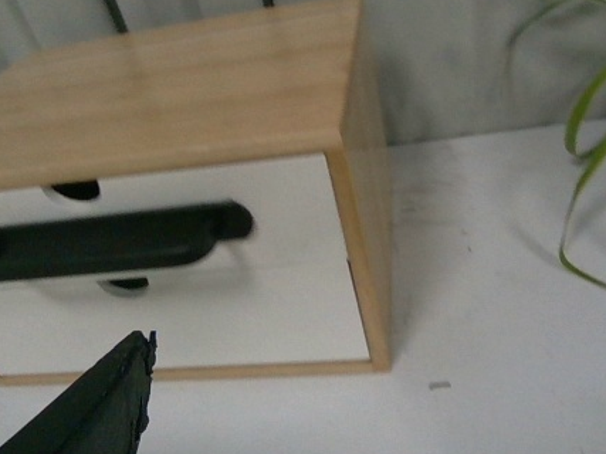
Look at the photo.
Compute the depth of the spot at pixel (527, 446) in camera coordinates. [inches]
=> 13.7
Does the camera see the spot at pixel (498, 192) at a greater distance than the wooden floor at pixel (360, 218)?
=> No wooden floor in this image
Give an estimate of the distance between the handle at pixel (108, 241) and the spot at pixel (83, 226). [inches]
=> 1.0
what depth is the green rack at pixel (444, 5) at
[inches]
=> No green rack in view
